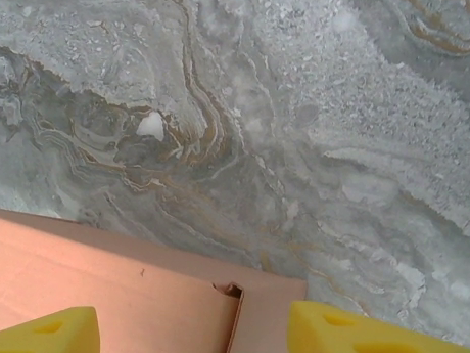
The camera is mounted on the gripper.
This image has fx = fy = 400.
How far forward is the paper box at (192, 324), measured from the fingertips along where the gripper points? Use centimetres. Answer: 1.2 centimetres
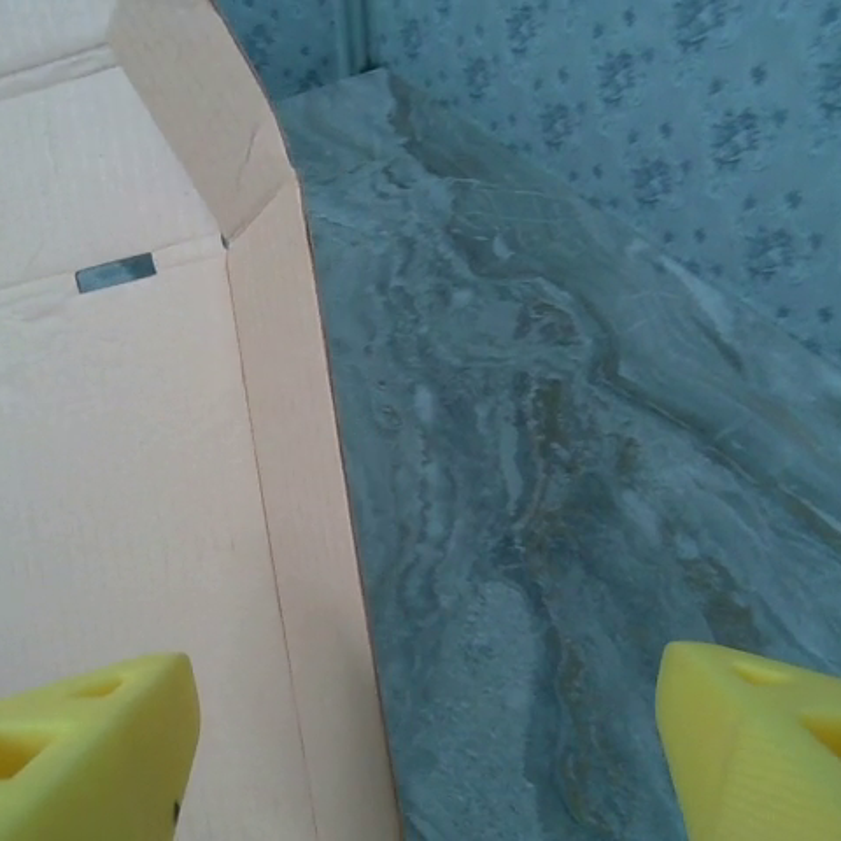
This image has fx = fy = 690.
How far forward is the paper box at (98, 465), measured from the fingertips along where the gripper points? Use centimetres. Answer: 6.1 centimetres
